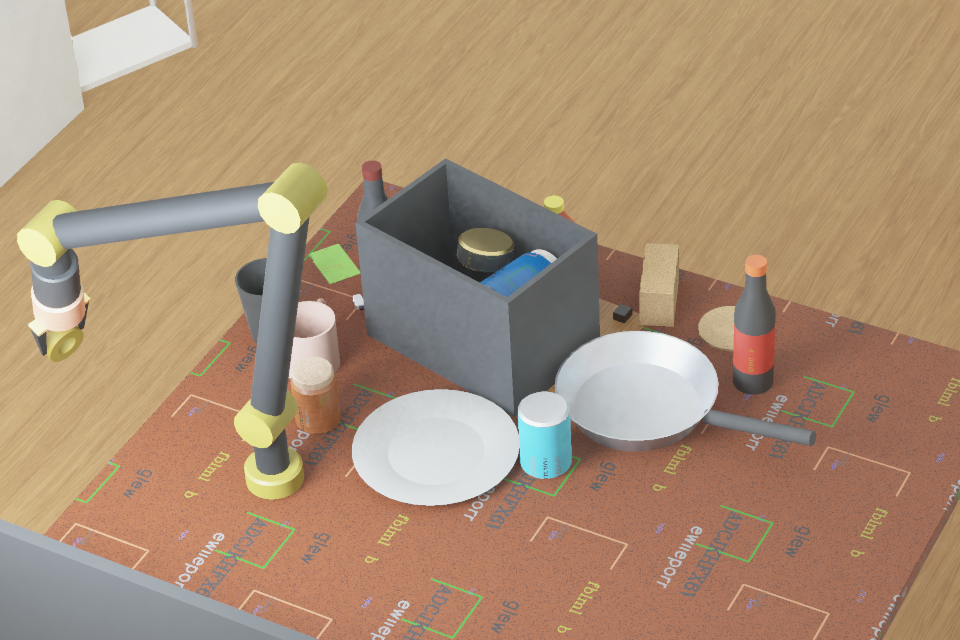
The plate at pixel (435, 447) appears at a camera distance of 3.7 metres.
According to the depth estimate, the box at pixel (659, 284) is 3.9 metres from the camera.
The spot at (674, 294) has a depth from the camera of 3.9 metres.
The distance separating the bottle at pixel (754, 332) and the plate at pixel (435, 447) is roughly 0.5 metres.
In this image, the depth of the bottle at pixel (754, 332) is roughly 3.7 metres.
